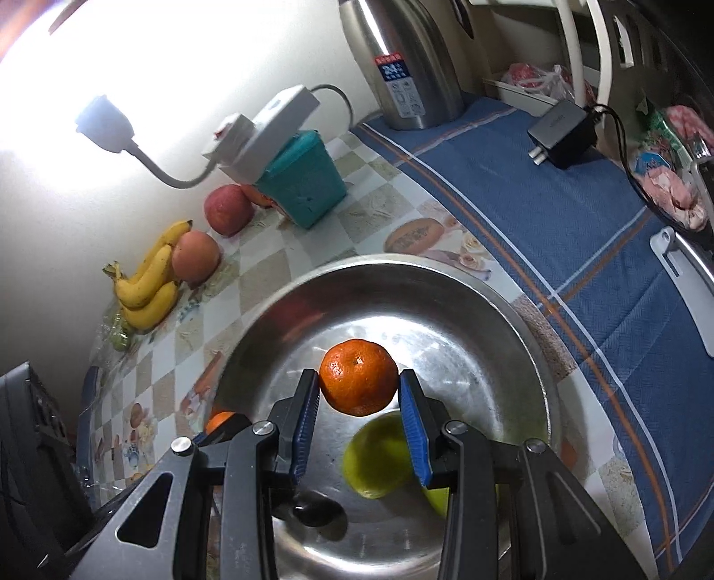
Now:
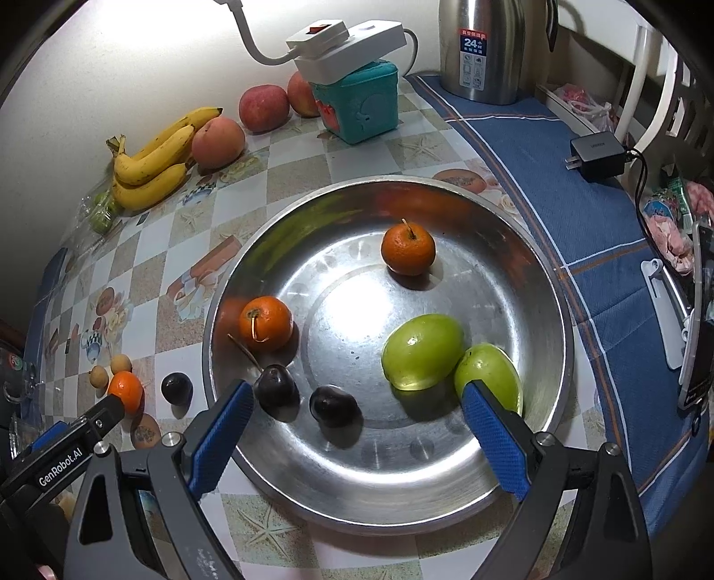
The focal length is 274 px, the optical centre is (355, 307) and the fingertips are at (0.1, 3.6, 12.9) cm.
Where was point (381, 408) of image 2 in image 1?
[362, 504]
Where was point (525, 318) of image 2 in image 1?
[503, 383]
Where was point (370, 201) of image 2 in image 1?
[324, 294]
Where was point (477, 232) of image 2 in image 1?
[433, 298]
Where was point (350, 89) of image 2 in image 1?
[282, 176]
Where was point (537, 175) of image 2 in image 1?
[502, 190]
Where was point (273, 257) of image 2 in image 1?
[248, 372]
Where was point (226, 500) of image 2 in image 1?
out of view
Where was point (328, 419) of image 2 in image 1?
[310, 521]
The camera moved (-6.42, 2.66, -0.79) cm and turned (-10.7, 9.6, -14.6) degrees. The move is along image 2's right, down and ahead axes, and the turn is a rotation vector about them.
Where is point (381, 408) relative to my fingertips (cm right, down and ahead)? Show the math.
In image 1: (362, 504)
Lens distortion: too large to triangulate
Depth by eye ≈ 16.3 cm
Right of the camera ≈ 1.6 cm
Down from the camera ≈ 6.3 cm
Offset = (right, down, depth) - fingertips = (1.6, 6.3, 16.3) - (0.1, 3.6, 12.9) = (1.5, 2.7, 3.4) cm
Between the fingers? no
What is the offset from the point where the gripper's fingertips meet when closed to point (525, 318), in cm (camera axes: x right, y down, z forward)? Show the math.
In image 1: (503, 383)
Lens distortion: too large to triangulate
Depth by eye ≈ 15.6 cm
Right of the camera ≈ 11.3 cm
Down from the camera ≈ 0.7 cm
Offset = (right, down, depth) - fingertips = (11.3, 0.7, 15.6) - (0.1, 3.6, 12.9) = (11.2, -2.9, 2.7) cm
Between the fingers? no
